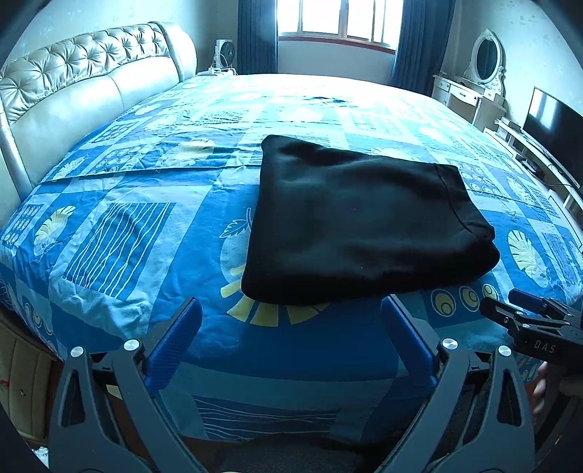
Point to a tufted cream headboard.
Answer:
(73, 98)

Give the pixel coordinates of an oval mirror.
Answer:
(484, 61)

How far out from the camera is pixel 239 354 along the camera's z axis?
16.1 centimetres

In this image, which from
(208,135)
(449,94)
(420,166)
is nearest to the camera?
(420,166)

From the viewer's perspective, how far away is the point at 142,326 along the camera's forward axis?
0.167 metres

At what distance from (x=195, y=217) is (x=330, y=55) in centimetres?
307.5

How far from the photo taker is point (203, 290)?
7.77 inches

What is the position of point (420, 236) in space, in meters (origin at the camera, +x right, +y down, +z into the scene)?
(0.133, 0.001, 0.205)

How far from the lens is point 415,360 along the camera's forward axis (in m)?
0.067

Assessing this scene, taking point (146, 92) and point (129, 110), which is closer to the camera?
point (129, 110)

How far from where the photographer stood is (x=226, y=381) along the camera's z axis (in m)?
0.148

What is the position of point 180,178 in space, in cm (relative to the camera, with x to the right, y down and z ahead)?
(-18.7, -9.4, 33.7)

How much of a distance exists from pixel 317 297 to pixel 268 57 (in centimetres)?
305.5

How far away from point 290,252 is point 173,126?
23.29 inches

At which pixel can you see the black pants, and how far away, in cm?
(360, 226), 21.1 cm

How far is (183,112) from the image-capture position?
25.03 inches

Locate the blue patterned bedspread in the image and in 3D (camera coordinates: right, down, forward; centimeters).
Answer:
(120, 247), at (-22.1, 1.7, 23.0)

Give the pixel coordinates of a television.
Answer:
[550,116]

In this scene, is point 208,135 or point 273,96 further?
point 273,96

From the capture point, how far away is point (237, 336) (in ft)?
0.561

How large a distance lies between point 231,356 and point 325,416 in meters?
0.094

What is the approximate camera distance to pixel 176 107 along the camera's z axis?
2.327 ft
